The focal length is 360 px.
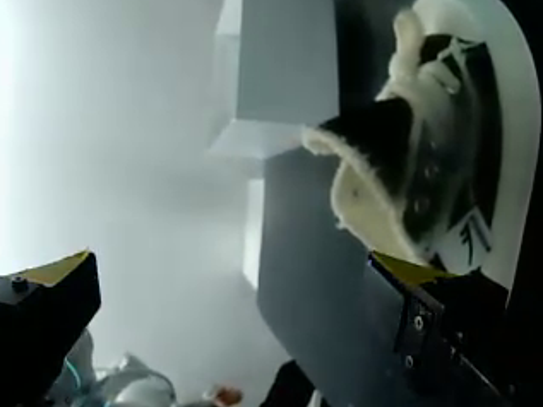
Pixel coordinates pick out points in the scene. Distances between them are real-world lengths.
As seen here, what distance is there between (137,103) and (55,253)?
84.1 centimetres

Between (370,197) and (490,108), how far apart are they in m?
0.10

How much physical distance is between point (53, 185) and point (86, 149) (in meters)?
0.24

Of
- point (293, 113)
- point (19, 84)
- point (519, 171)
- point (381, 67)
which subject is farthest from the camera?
point (19, 84)

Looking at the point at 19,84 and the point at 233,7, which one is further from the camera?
the point at 19,84

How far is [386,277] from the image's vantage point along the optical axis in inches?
3.92

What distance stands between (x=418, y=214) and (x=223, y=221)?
1558 mm

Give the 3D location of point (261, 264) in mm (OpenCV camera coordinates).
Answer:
(-22, 143, 843)

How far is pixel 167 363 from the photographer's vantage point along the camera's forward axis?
165.9cm

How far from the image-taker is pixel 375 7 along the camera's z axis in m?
0.36

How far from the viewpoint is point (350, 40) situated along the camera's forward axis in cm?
43.2

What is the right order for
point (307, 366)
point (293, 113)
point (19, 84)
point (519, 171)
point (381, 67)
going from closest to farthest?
1. point (519, 171)
2. point (381, 67)
3. point (293, 113)
4. point (307, 366)
5. point (19, 84)

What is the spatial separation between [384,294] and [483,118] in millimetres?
137

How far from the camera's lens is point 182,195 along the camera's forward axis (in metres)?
1.65

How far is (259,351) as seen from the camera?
1.78 m

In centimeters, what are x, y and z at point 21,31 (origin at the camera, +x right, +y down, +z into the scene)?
(-129.6, -84.0, 138.5)

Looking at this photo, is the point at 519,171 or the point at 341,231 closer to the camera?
the point at 519,171

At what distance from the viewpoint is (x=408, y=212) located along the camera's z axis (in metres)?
0.17

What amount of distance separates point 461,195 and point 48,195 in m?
1.74

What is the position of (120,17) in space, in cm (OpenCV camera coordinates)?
(-75.4, -91.5, 152.4)

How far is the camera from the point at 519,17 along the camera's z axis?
0.585 feet

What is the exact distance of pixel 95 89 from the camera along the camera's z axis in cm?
151.6

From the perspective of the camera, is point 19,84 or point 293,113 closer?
point 293,113
